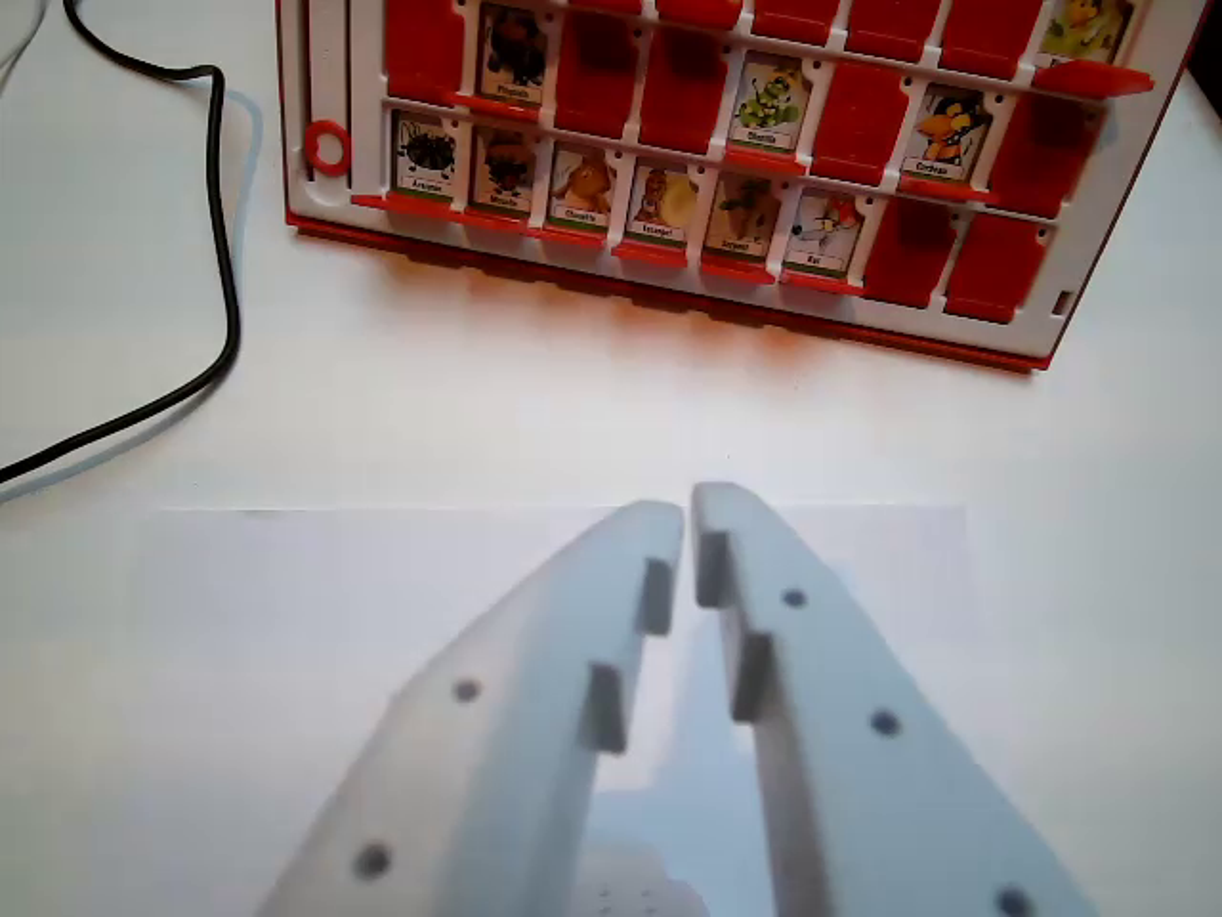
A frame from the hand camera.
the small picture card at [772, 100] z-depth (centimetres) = 23.6
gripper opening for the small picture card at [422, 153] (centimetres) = 2.4
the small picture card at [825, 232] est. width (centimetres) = 2.5
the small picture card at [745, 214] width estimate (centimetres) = 2.4
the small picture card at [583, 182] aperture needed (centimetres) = 2.5
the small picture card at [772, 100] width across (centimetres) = 2.4
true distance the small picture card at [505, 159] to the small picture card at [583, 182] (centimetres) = 3.1
